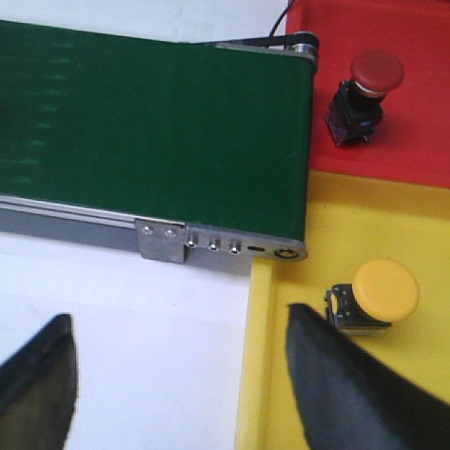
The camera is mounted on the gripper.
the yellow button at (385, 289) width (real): 1.4in
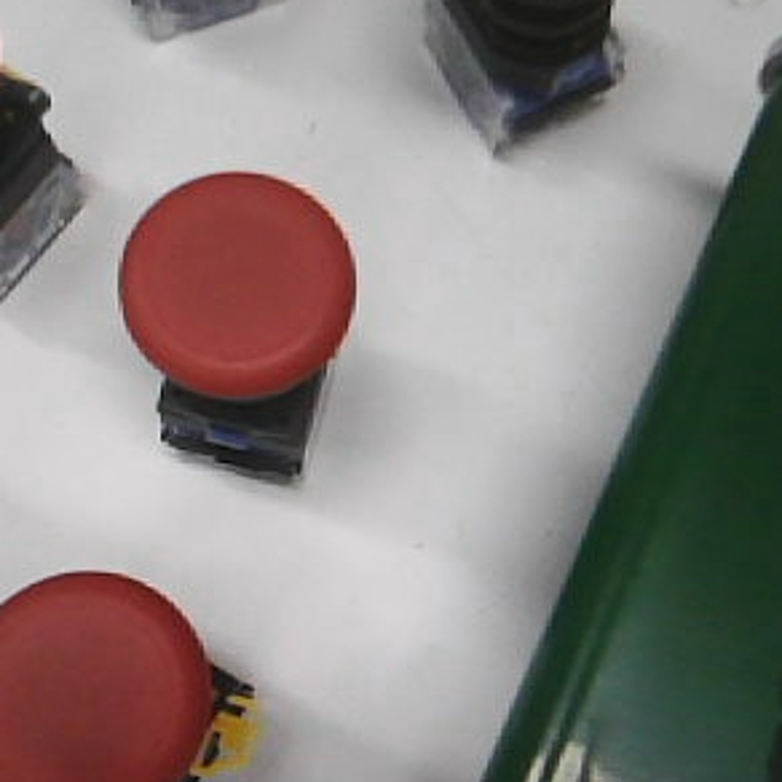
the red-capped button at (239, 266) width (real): 1.5in
